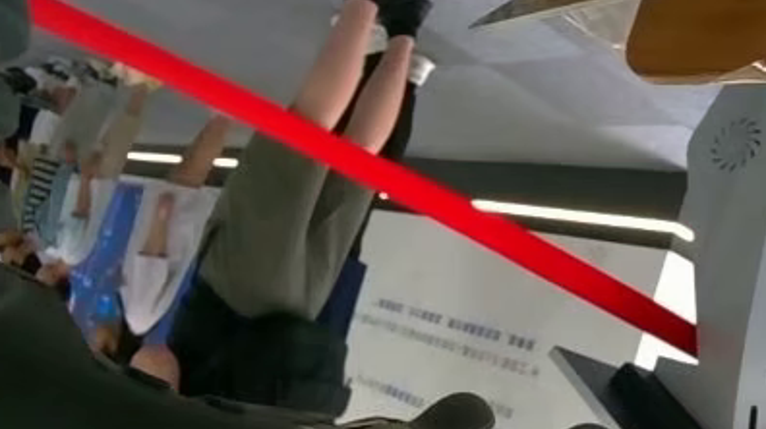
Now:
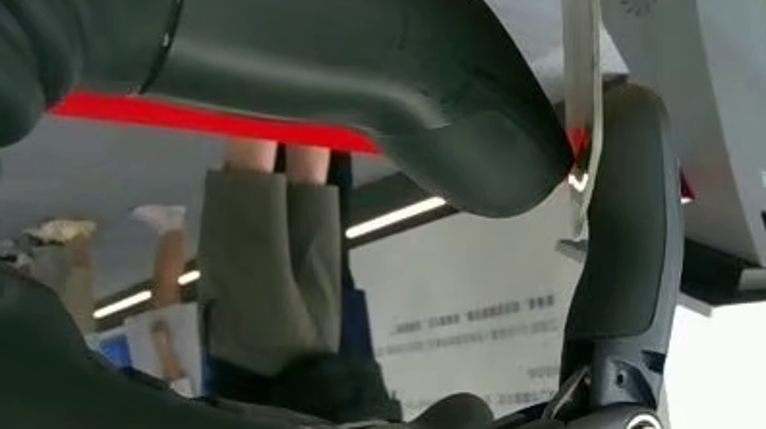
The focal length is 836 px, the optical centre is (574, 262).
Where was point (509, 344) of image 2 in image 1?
[476, 367]
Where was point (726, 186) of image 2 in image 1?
[730, 367]
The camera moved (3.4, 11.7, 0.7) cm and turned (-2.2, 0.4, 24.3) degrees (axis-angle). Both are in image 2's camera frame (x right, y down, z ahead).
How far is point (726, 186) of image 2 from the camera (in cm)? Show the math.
In image 1: (730, 367)
Lens distortion: small
Without the rotation = (730, 367) rotated by (2.2, -0.4, -24.3) degrees = (746, 263)
Parallax in y = 263 - 186 = 77 px
Pixels from centre = 263 - 262 = 1 px
Depth = (focal length · move down - pixels from centre · move ahead) / parallax = (836 · 11.7 - 1 · 0.7) / 77 = (9781.2 - 0.7) / 77 = 9780.5 / 77 = 127.0 cm
